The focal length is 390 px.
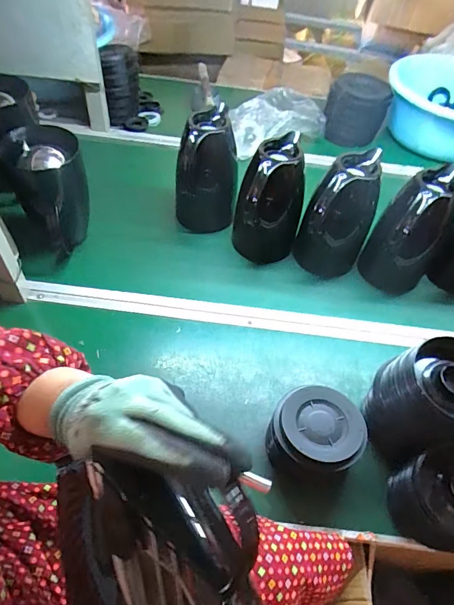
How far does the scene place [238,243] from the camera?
84.9 cm

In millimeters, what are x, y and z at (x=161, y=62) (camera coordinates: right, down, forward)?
(-265, -926, 1720)

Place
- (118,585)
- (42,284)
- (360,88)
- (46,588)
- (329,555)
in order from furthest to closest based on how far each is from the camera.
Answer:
(360,88) > (42,284) > (329,555) > (46,588) > (118,585)

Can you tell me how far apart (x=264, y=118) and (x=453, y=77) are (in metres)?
0.692

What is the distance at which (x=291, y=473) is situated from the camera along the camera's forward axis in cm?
54.2

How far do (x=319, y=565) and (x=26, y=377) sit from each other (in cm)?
36.4

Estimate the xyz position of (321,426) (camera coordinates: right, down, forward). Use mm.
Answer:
(127, 170, 511)

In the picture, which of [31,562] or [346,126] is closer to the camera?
[31,562]

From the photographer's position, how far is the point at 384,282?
82.5 cm

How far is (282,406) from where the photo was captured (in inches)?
20.70

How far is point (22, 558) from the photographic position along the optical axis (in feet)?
1.085

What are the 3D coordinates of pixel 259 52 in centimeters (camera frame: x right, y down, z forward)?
(12.5, -95.3, 171.9)

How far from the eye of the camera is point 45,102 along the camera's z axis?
1.093m

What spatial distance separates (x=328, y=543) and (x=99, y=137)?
3.466 ft

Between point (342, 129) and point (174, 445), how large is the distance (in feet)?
3.668

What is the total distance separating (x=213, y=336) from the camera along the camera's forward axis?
69.1 cm

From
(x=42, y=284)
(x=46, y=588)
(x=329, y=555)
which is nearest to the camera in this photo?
(x=46, y=588)

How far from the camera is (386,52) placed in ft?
7.749

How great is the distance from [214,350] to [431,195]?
1.411 feet

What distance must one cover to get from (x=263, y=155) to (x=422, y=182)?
0.276 meters

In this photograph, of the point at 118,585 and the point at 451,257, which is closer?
the point at 118,585

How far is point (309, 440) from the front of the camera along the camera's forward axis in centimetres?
49.6

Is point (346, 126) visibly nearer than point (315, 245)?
No
